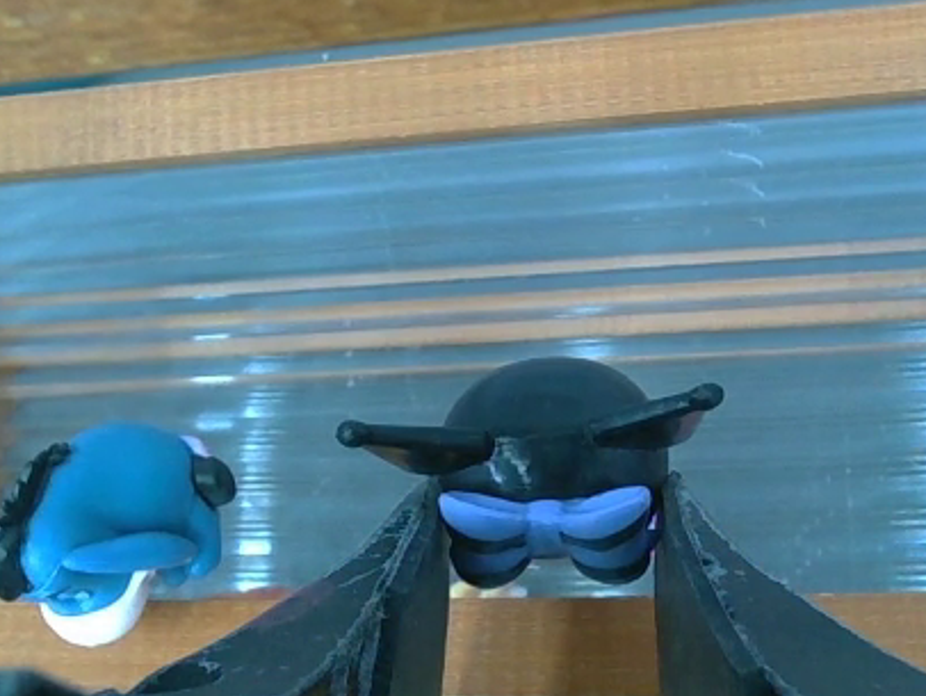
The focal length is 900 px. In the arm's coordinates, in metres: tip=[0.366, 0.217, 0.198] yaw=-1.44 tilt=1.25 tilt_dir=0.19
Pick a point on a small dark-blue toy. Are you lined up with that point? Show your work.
Small dark-blue toy: at (112, 505)
Going straight down, the gripper lands at: (559, 503)
Error right in the image ~ -0.080 m
Error up in the image ~ 0.002 m
Image right, in the arm's axes = (cos(yaw), sin(yaw)) = (cos(-1.44), sin(-1.44)) = (0.130, -0.991)
Image up, in the arm's axes = (-sin(yaw), cos(yaw)) = (0.991, 0.130)
Move = error right * image right + error up * image up = -0.080 * (0.130, -0.991) + 0.002 * (0.991, 0.130) = (-0.008, 0.080) m
Goal = tip + move = (0.366, 0.217) + (-0.008, 0.080) = (0.358, 0.297) m
Length of the move = sqrt((-0.008)**2 + 0.080**2) = 0.080 m
Lined up (within 0.02 m)? 0.080 >= 0.02, so no
